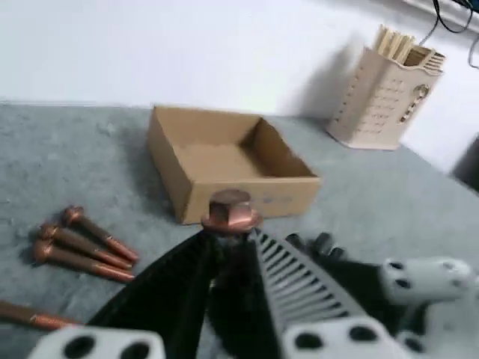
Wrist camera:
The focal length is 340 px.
Input: Starting at the middle of the photo, does the path to the slotted beige holder located at [386, 91] head away from or towards the left border?
Output: away from
Input: If one arm comes in from the left edge of the photo and another from the right, which arm is nearer to the copper-coloured bolt located at [49, 231], left or right?
Output: left
